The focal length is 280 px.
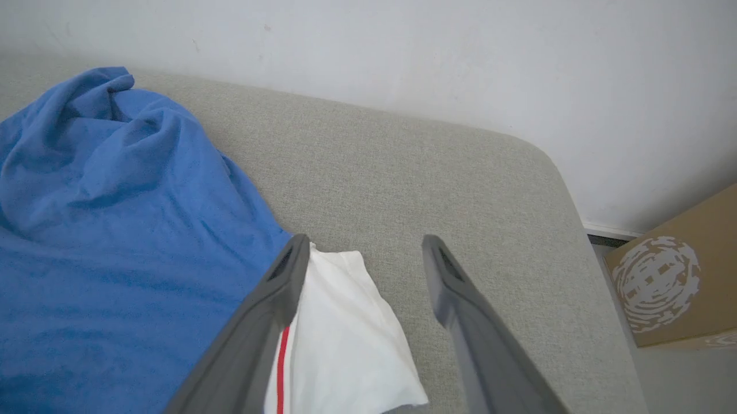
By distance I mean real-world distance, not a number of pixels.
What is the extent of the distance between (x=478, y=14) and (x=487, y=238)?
1.022ft

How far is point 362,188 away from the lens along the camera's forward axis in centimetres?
30.7

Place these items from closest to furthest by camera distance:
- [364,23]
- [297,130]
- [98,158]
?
[98,158]
[297,130]
[364,23]

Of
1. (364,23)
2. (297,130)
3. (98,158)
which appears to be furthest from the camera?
(364,23)

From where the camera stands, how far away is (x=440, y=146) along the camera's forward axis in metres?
0.378

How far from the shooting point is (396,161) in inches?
13.46

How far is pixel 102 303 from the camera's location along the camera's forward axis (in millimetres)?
207

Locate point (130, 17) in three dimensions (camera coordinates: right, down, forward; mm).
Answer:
(-375, -331, 419)

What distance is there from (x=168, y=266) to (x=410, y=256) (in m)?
0.208

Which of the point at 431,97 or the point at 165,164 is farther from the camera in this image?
the point at 431,97

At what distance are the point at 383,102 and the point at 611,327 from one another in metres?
0.448

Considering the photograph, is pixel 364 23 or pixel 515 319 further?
pixel 364 23

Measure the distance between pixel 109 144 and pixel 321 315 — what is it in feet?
0.821

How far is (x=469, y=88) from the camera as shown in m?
0.461

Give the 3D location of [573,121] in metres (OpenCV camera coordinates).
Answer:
(0.357, -0.188, 0.487)

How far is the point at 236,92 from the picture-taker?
389mm

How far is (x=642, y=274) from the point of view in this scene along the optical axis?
2.119 ft

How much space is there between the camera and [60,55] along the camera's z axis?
475mm

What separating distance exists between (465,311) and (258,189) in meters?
0.254

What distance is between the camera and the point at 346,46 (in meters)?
0.429

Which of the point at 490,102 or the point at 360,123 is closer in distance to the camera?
the point at 360,123

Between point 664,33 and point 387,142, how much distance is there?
1.358 ft

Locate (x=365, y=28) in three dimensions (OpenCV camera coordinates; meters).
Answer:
(-0.006, -0.291, 0.405)
